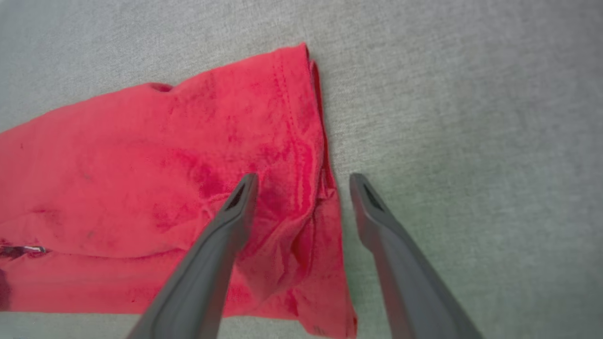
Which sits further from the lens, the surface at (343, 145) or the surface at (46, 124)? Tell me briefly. The surface at (46, 124) lies farther out.
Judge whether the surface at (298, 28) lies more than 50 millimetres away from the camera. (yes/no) Yes.
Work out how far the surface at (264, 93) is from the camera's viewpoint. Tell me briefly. Looks like 116 millimetres.
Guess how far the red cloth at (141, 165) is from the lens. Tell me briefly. I'd say 136 millimetres.
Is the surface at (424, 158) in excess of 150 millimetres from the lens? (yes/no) No.
